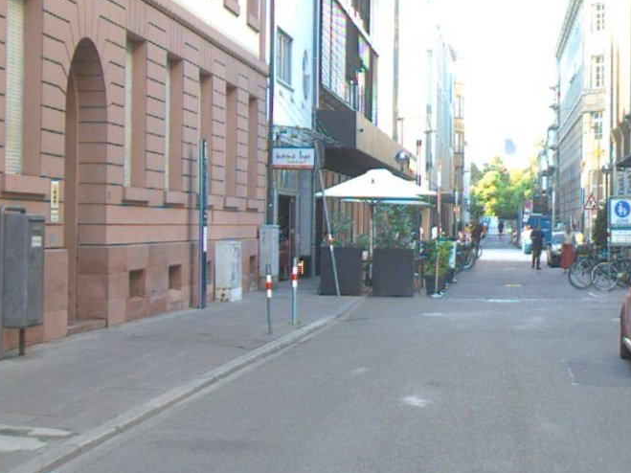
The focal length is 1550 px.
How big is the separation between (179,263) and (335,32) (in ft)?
78.2

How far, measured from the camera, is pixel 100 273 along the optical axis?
21.7 meters

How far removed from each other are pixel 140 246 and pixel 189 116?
13.2 ft

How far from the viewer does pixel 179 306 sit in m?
26.2

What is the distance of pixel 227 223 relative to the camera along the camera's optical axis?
30.9 metres

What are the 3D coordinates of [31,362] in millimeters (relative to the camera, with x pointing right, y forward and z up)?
(-3003, 16744, -1273)

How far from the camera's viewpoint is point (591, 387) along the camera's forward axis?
50.8ft

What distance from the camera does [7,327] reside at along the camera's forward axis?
16.3 metres

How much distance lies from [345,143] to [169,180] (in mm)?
18402

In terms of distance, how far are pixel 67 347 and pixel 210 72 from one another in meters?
10.9

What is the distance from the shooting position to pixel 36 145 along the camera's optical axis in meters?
18.7

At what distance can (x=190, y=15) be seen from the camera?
27083mm

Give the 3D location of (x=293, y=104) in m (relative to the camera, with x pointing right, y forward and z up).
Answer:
(-0.57, 40.68, 3.29)

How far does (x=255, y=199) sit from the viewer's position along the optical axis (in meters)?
34.8

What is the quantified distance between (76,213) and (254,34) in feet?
43.4

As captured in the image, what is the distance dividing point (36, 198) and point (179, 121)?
337 inches

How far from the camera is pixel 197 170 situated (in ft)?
91.4

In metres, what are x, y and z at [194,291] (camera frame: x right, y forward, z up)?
(-2.11, 27.62, -0.92)
